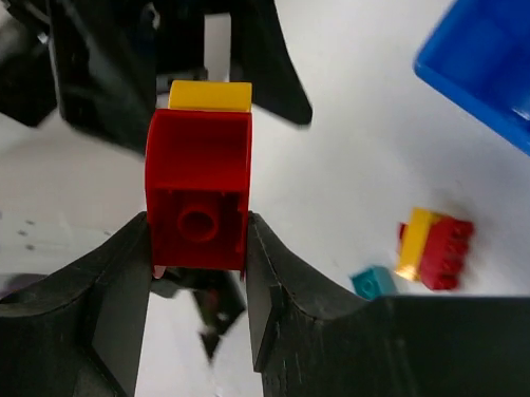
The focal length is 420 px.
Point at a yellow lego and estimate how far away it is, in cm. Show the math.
Pixel: (200, 96)
Opposite edges: (170, 94), (252, 97)
Size in the image = √((252 − 170)² + (97 − 94)²) = 82 px
True size ≈ 3.1 cm
Depth = focal length × true size ÷ size in the image = 420 × 3.1 ÷ 82 = 15.9 cm
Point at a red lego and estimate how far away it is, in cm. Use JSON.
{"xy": [197, 163], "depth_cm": 12.7}
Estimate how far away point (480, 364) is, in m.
0.03
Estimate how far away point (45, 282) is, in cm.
8.4
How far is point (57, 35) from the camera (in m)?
0.20
